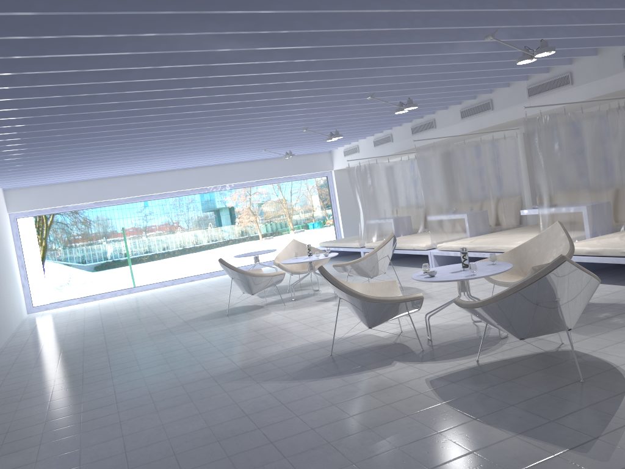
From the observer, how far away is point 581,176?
6.32 meters

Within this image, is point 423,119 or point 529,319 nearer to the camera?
point 529,319

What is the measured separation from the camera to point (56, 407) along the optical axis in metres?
4.28

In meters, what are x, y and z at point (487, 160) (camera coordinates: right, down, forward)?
(2.77, -1.17, 8.57)

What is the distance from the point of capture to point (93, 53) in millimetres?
3509

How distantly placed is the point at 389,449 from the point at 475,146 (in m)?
6.64

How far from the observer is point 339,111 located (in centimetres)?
768

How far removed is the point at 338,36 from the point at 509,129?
5.71 m

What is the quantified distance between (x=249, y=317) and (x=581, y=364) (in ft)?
13.7

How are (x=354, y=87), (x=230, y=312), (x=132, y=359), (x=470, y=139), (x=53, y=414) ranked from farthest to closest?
(x=470, y=139) → (x=230, y=312) → (x=354, y=87) → (x=132, y=359) → (x=53, y=414)

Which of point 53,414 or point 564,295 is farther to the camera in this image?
point 53,414

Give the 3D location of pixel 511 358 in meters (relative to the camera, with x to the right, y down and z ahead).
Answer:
(1.38, 0.86, 3.77)

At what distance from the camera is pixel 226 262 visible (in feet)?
23.3

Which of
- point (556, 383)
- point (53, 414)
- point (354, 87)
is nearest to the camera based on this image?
point (556, 383)

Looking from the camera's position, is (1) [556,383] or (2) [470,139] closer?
(1) [556,383]

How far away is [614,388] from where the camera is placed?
303 centimetres

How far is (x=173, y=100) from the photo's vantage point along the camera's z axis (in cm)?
542

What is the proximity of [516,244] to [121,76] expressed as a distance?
15.9 feet

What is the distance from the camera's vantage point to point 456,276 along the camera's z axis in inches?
168

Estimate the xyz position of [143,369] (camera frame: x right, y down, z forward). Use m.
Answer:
(-1.58, 1.26, 5.05)

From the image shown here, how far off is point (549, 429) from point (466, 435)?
15.8 inches

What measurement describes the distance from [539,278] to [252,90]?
3.36 metres

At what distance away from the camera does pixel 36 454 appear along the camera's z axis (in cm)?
338
